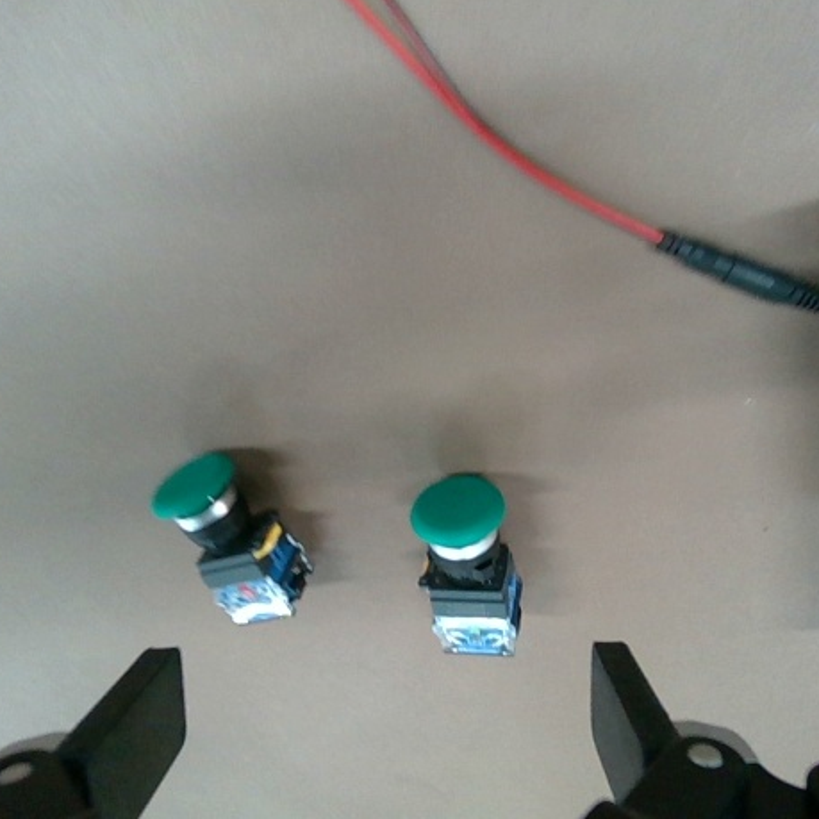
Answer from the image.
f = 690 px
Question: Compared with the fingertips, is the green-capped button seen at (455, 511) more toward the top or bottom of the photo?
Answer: Top.

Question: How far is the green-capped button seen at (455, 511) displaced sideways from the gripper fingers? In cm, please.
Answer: 1.8 right

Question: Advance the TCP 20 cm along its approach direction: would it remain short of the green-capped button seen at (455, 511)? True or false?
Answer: False.

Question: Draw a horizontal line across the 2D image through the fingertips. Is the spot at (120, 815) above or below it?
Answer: Below.

